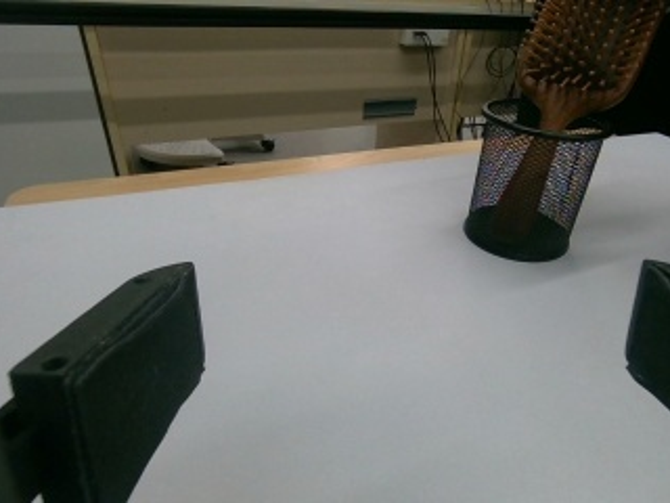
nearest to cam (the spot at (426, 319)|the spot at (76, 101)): the spot at (426, 319)
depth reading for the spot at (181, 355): 8.7 cm
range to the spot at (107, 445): 6.7 cm
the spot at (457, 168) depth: 48.2 cm
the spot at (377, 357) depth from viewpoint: 24.1 cm
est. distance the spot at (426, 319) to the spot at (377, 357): 4.5 cm
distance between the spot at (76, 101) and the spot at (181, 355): 136.5 cm
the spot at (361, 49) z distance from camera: 145.9 cm
